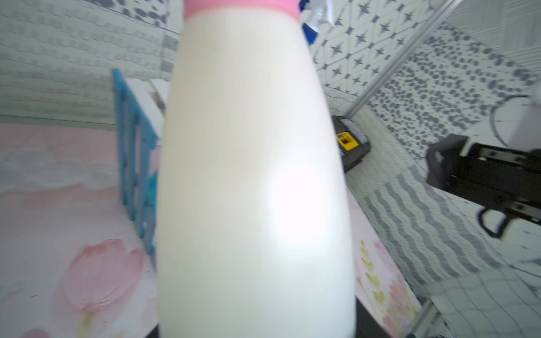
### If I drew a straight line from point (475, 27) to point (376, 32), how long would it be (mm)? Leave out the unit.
294

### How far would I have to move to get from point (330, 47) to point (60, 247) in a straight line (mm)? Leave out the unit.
783

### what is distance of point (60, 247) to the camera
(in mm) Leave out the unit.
330

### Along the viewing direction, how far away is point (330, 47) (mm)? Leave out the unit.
595

